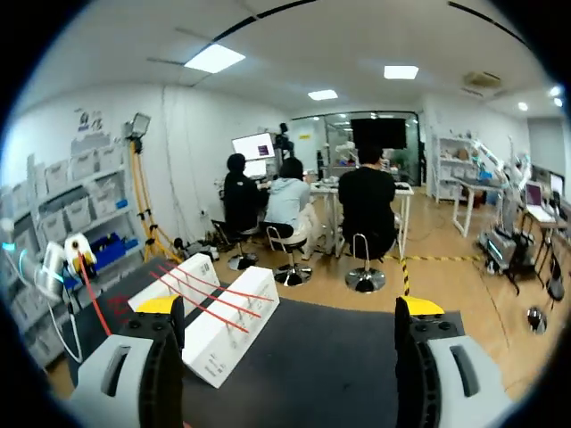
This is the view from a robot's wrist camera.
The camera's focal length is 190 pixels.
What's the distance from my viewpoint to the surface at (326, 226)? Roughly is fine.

201 centimeters from the camera.

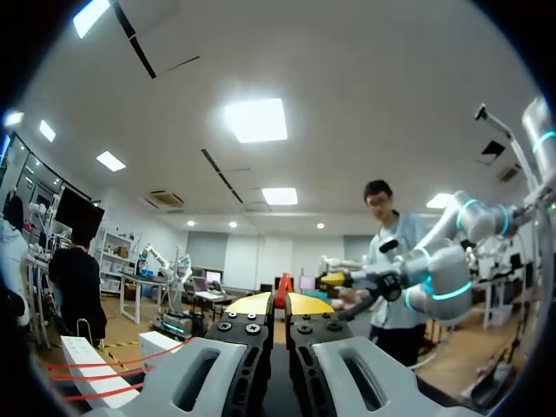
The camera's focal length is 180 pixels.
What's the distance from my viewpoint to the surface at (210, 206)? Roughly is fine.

405 centimeters from the camera.

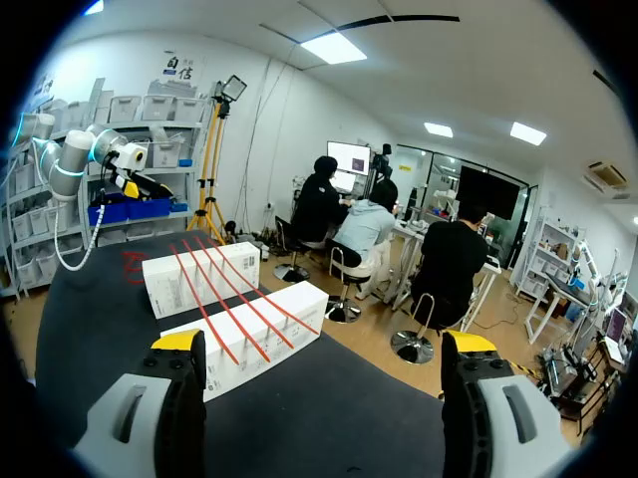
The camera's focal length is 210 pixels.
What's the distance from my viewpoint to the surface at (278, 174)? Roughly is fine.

297 centimeters from the camera.

